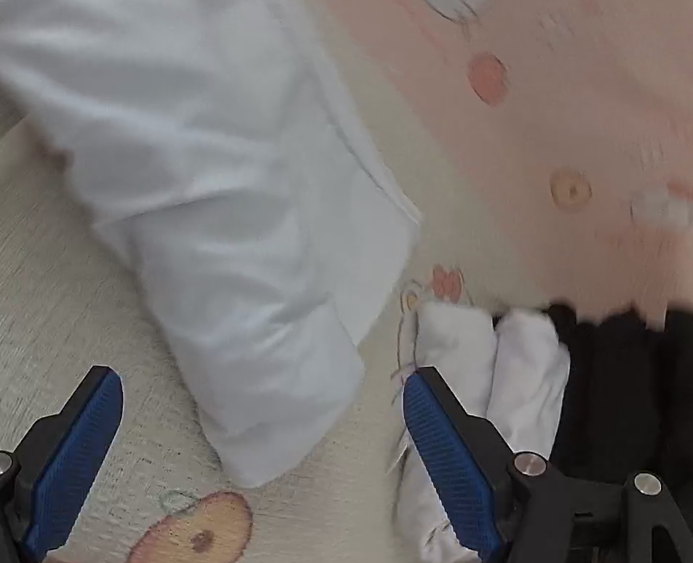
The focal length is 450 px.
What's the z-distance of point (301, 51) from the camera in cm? 25.6
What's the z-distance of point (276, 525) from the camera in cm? 20.6
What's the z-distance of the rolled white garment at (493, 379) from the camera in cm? 28.6
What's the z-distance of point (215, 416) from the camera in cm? 17.7
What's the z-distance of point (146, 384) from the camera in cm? 16.2
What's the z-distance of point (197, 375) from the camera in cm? 16.8
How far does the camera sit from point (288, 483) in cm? 21.6
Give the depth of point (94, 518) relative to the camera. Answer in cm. 13.5
